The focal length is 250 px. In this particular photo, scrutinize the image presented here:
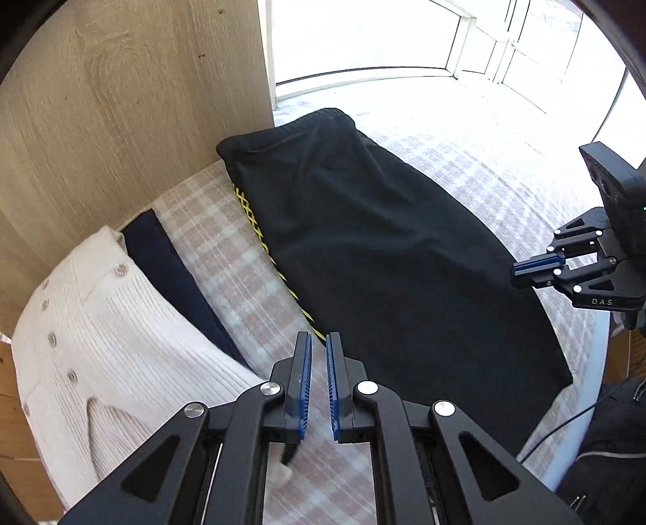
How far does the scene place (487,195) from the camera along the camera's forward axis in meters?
0.295

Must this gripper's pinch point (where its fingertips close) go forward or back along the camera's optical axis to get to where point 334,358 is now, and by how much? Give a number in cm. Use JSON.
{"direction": "back", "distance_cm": 4.2}

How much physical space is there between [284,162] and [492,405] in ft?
1.131

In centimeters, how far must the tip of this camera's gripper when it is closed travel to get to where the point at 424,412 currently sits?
7.6

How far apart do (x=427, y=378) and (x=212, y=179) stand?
312mm

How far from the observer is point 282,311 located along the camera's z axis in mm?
201

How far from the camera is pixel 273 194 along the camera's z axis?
0.251 meters

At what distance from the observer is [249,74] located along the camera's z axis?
0.754 ft

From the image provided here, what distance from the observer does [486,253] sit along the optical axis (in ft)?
0.773

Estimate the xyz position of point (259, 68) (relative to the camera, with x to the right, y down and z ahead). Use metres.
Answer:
(-0.076, -0.261, 0.231)

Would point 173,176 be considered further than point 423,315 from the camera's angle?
Yes

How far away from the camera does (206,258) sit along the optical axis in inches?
8.54

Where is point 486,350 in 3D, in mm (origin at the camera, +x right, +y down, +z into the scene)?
(161, 74, 192)

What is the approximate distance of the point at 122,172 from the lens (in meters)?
0.204

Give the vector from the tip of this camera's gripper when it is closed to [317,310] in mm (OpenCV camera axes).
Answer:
(-1, -5, 74)

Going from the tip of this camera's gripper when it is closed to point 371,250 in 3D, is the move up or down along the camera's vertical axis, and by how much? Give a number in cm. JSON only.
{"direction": "up", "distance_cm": 5.7}

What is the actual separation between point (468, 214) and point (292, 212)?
21.1 centimetres

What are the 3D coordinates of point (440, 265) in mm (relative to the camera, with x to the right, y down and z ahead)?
(121, -9, 227)

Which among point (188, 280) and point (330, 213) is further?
point (330, 213)

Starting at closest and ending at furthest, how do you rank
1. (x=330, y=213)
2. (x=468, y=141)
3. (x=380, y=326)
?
(x=380, y=326)
(x=330, y=213)
(x=468, y=141)

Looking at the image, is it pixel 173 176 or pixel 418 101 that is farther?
pixel 418 101

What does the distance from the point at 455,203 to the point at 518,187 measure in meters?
0.209

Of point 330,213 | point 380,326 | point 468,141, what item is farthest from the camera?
point 468,141

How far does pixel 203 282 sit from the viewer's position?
0.206m

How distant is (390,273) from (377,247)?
0.097 ft

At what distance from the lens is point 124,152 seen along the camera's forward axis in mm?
191

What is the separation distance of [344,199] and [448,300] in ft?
0.492
